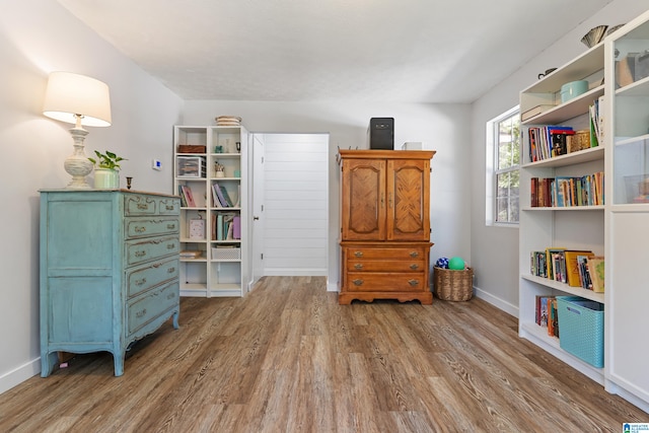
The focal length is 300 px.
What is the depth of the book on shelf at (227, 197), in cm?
362.3
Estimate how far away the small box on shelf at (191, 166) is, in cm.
349.6
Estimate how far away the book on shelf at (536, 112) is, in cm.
228.3
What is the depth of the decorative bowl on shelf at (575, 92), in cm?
194.1
